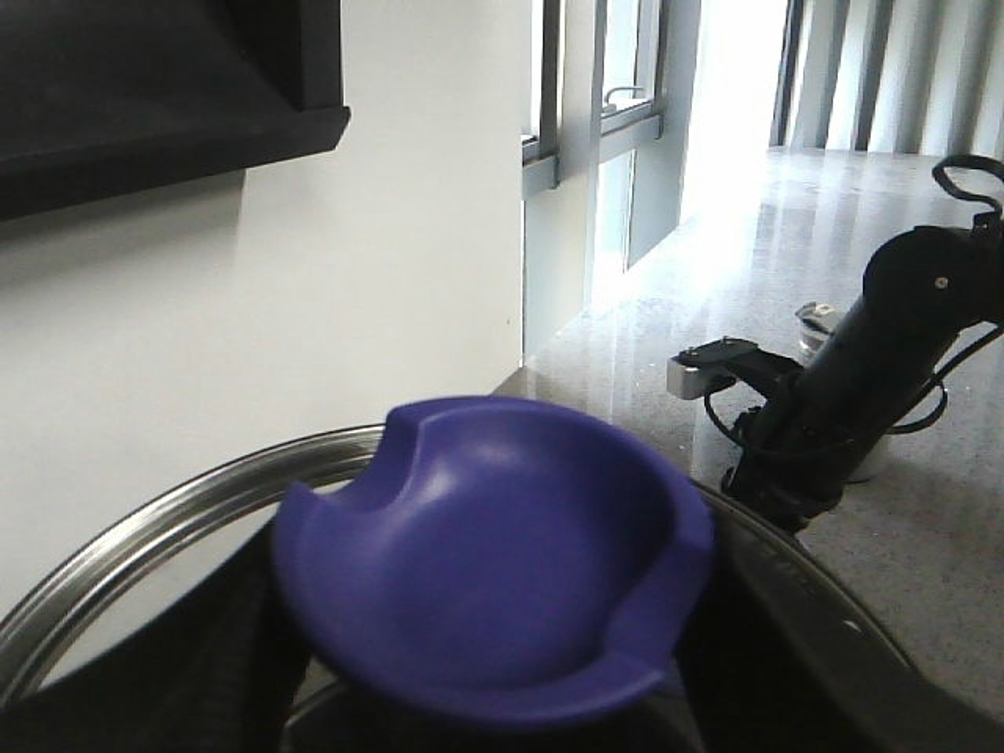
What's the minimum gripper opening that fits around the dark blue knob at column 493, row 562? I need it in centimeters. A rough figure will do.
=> 5 centimeters.
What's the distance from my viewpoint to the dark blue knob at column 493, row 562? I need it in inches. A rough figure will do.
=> 4 inches.
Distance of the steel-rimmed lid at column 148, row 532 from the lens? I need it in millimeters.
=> 169 millimeters.
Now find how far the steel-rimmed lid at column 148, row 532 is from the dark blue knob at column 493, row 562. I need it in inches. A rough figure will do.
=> 4 inches.
